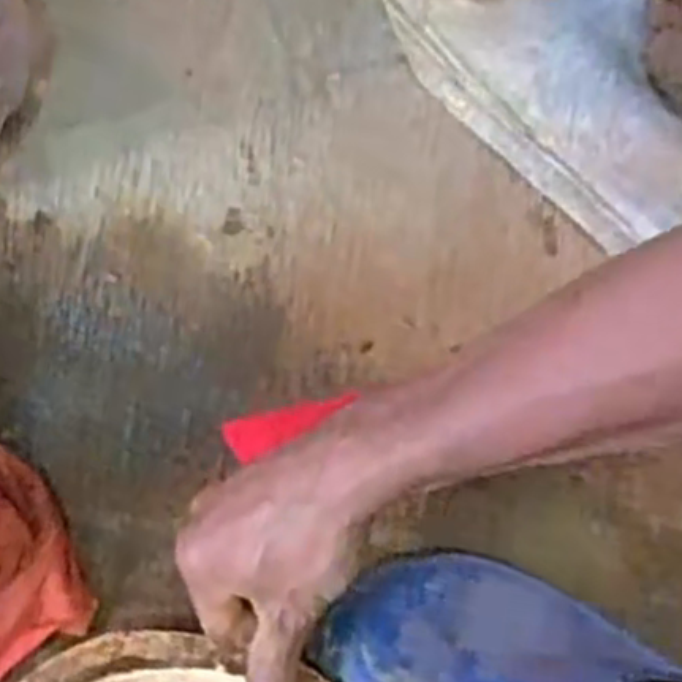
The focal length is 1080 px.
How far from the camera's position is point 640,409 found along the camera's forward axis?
41.9cm

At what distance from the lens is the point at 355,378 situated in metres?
0.673

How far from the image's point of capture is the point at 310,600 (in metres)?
0.483

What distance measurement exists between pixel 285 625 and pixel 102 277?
300 mm

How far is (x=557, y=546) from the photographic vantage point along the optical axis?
2.126ft

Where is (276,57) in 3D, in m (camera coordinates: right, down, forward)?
(-0.051, -0.219, 0.831)

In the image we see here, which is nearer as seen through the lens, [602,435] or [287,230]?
[602,435]

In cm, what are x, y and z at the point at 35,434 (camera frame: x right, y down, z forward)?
(-18.3, 5.6, 63.3)

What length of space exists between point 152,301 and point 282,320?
0.279 ft

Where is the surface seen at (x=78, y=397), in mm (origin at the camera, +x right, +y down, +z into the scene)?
(-161, 35, 649)

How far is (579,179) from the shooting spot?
0.771 metres

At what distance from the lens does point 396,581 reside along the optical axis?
1.820ft

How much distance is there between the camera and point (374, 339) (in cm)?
69.0

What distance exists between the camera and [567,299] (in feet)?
1.430

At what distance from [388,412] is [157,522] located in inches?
8.38

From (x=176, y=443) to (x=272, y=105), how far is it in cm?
29.1

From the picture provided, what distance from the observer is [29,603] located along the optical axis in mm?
564

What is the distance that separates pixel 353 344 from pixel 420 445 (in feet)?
0.804

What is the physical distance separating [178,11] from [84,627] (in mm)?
497
